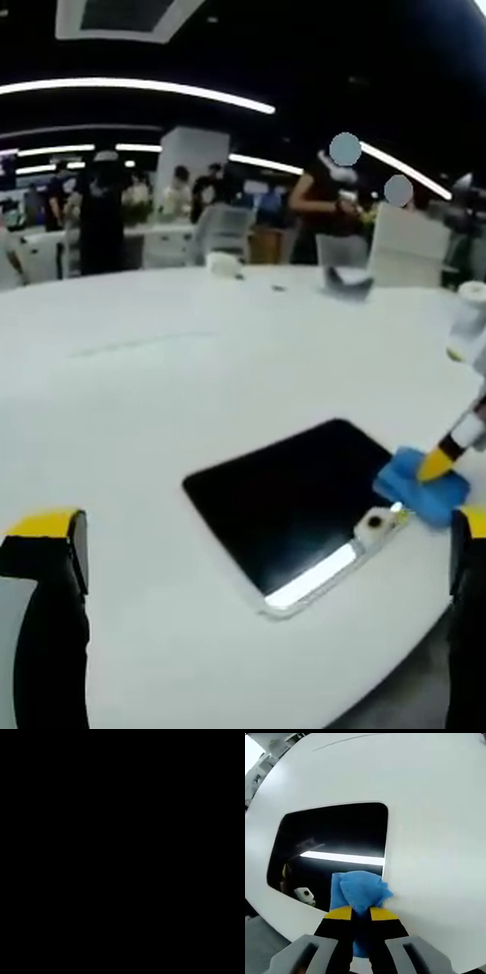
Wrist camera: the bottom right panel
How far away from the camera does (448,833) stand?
0.425 ft

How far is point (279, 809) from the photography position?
0.790ft

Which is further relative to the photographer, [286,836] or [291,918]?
[286,836]

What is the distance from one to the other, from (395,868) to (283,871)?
0.603ft

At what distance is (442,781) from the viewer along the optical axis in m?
0.149

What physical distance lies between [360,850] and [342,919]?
0.088 metres

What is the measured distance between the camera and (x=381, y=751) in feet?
0.673

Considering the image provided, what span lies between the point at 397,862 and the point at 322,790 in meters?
0.199

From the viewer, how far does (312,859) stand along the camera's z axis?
16.4 centimetres

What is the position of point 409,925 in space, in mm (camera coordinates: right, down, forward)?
(53, 83, 115)

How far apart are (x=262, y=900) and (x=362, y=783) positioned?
12.81 inches

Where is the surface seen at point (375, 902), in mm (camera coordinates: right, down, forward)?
(9, 44, 104)

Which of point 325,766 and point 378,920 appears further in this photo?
point 325,766

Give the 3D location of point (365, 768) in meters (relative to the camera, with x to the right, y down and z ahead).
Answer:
(0.004, -0.171, 0.197)

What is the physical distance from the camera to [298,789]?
0.783 feet

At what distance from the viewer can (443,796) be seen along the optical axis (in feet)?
0.467

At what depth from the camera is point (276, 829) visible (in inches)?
8.73

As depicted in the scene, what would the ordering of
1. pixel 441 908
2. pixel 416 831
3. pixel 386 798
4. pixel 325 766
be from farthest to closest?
pixel 325 766 → pixel 386 798 → pixel 416 831 → pixel 441 908

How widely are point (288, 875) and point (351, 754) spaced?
307 mm

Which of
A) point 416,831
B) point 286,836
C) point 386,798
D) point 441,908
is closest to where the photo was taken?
point 441,908

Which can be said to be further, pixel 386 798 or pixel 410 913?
pixel 386 798

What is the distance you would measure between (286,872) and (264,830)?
18.8cm

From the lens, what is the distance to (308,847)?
6.75 inches
